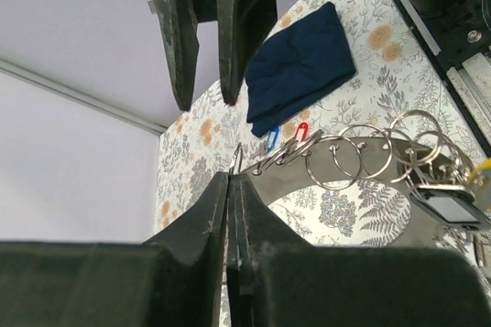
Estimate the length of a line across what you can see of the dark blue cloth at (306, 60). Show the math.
Physical size: about 21.0 cm
Edge pixels: (249, 97), (344, 36)
Apparent size = sqrt((344 - 249)^2 + (97 - 36)^2) = 113 px
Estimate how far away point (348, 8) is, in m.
0.602
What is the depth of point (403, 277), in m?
0.032
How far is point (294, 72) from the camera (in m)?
0.614
